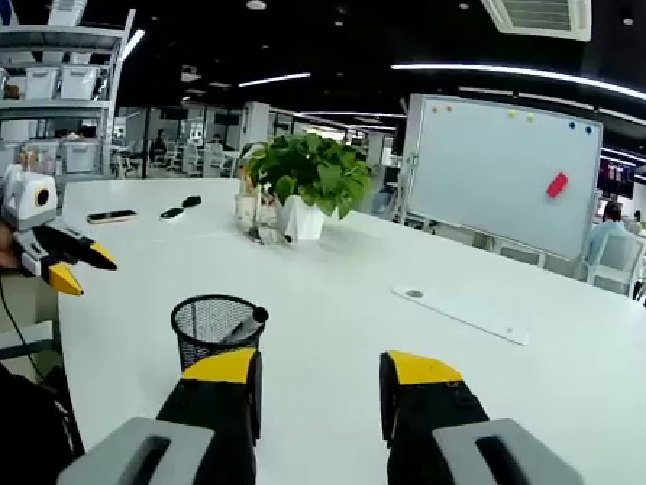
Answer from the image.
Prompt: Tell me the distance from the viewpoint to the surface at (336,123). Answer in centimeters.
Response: It's 533.2 cm away.

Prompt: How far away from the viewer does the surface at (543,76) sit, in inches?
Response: 109.8 in.

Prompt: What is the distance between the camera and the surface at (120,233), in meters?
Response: Around 0.670 m.

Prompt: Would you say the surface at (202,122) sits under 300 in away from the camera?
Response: Yes.

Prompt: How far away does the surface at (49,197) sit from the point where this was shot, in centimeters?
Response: Looks like 27.4 cm.

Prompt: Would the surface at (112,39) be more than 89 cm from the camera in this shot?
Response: Yes.

